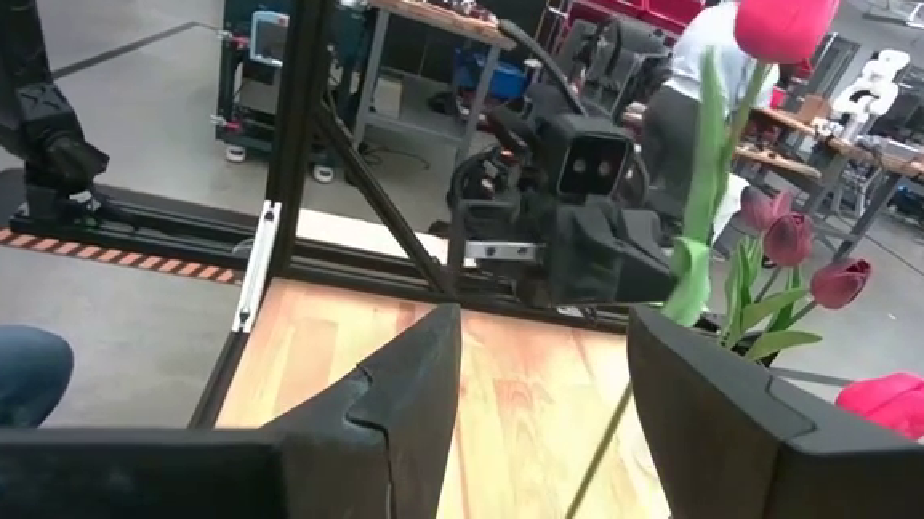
Prompt: pointing at the red tulip at (895,399): required horizontal and vertical move
Give it in cm.
Response: 19 right, then 11 down

Prompt: Along the gripper's forward direction, how far do the fingertips have left to the red tulip at (895,399)? Give it in cm. Just the number.
Response: 12

